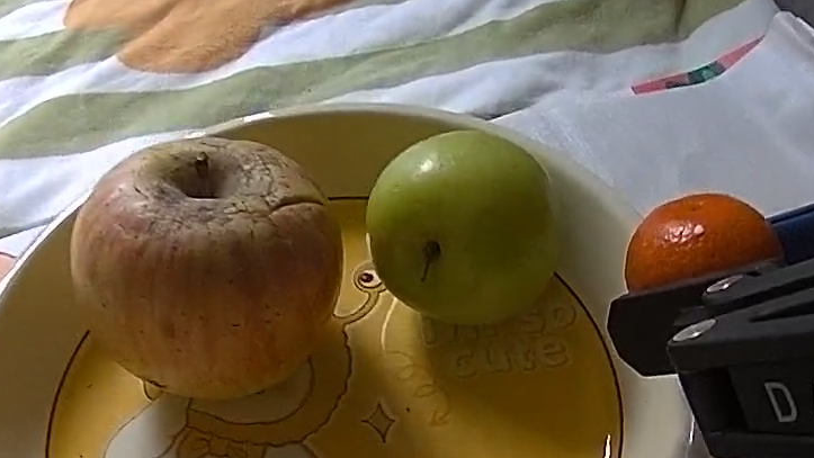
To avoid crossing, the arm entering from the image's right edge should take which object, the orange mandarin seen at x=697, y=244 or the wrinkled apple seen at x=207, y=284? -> the orange mandarin
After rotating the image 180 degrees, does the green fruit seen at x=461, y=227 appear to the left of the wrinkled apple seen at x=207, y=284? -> yes
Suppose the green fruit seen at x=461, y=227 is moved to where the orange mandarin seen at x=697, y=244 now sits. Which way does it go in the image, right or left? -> right
